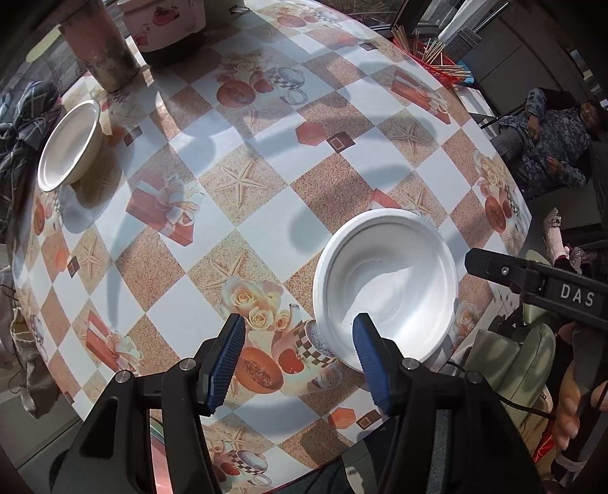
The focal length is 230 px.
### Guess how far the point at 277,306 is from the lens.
Its depth is about 20.0cm.

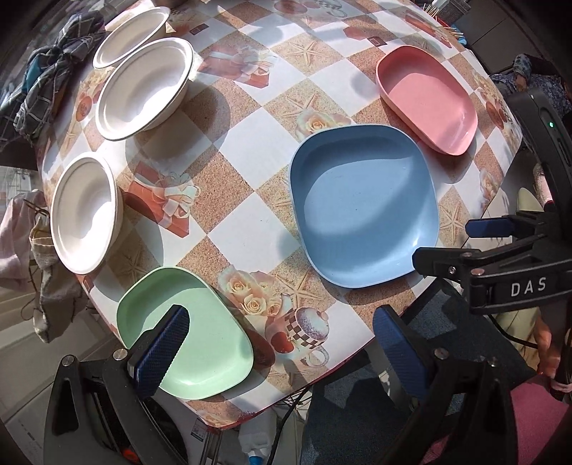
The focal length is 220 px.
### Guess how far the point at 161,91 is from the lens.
Its depth is about 16.1cm.

